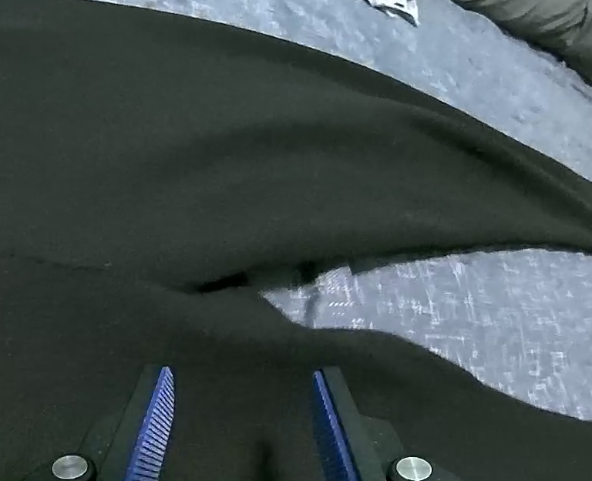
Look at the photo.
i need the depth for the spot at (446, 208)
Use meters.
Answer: ~0.316 meters
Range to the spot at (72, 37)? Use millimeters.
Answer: ~242 millimeters
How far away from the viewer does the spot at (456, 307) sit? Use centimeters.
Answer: ~28.7 centimeters
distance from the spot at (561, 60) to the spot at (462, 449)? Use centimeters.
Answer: ~110.8 centimeters
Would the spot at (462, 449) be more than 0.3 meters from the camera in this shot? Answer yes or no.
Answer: no
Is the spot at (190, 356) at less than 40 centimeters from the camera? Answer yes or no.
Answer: yes
